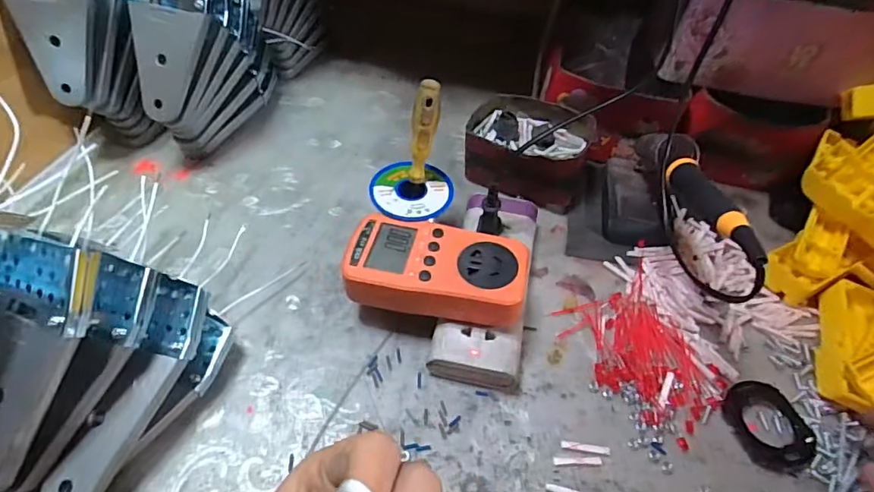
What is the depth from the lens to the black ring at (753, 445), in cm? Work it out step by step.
Edges: (733, 384), (802, 469)
Physical span parallel to the image plane: about 7.7 cm
Span in pixels = sqrt((802 - 733)^2 + (469 - 384)^2) = 109 px
Focal length: about 500 px
Depth = focal length * physical span / span in pixels = 500 * 7.7 / 109 = 35.3 cm
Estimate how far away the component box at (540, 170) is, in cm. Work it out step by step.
Edges: (465, 127), (585, 167)
Physical span parallel to the image plane: about 12.5 cm
Span in pixels = sqrt((585 - 465)^2 + (167 - 127)^2) = 126 px
Depth = focal length * physical span / span in pixels = 500 * 12.5 / 126 = 49.6 cm
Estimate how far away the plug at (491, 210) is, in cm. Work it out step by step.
Edges: (495, 186), (486, 233)
Physical span parallel to the image plane: about 3.9 cm
Span in pixels = sqrt((495 - 486)^2 + (233 - 186)^2) = 48 px
Depth = focal length * physical span / span in pixels = 500 * 3.9 / 48 = 40.6 cm
